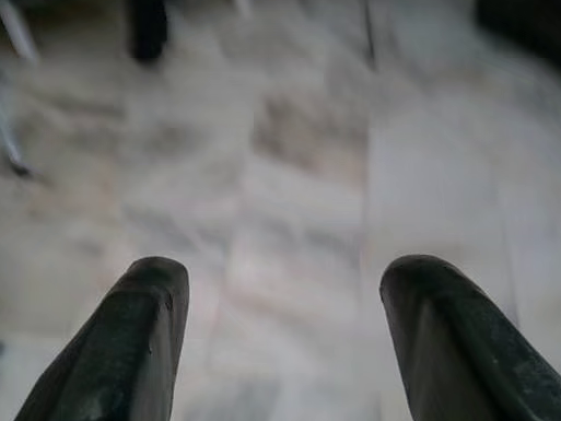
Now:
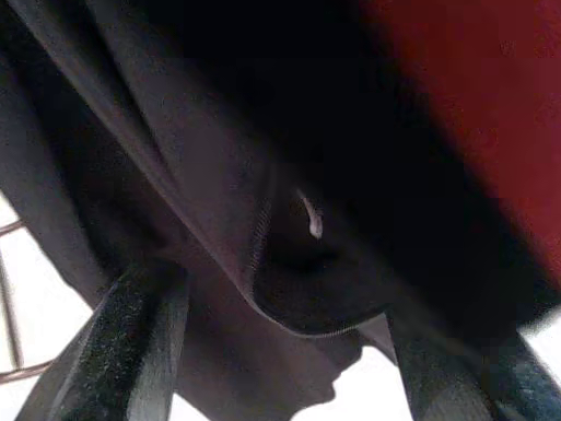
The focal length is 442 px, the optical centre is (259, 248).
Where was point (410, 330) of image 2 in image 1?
on the gripper
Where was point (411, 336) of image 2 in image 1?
on the gripper
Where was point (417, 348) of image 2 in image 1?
on the gripper
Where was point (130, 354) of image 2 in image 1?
on the gripper
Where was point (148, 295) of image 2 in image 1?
on the gripper
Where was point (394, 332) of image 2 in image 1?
on the gripper
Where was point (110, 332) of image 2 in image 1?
on the gripper
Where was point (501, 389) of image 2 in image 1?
on the gripper
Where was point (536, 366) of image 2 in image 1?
on the gripper
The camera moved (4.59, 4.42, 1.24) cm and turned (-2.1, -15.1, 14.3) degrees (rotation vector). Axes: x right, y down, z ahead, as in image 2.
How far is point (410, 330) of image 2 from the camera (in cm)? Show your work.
Same point in image 1: it moves with the camera, so can't triangulate
Depth by eye ≈ 8.4 cm
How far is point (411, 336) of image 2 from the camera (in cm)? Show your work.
Same point in image 1: it moves with the camera, so can't triangulate
Depth by eye ≈ 8.4 cm
